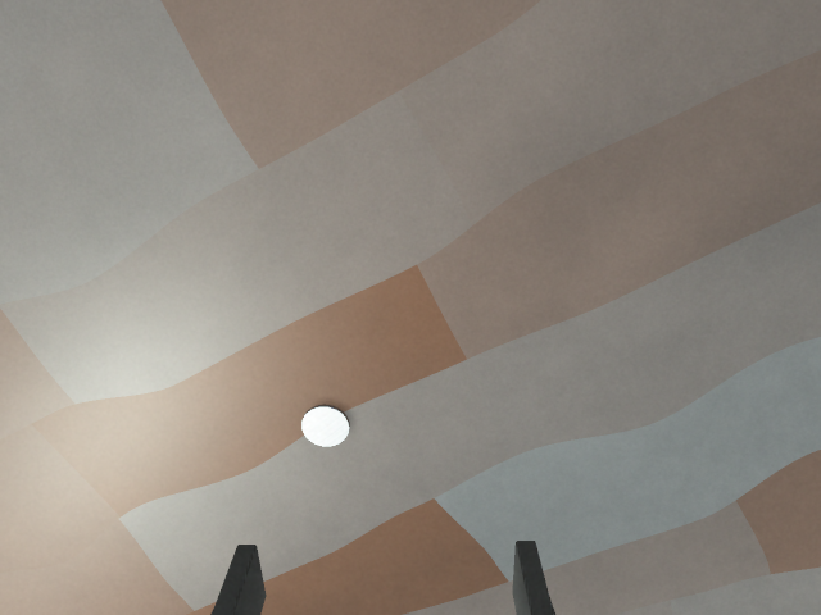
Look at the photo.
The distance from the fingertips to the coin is 9.3 cm.
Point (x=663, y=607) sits 26.5 cm from the camera.
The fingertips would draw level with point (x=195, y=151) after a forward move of 9.0 cm.
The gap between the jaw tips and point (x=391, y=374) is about 8.8 cm.
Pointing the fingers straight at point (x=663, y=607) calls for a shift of 12.7 cm to the right and 12.3 cm down.
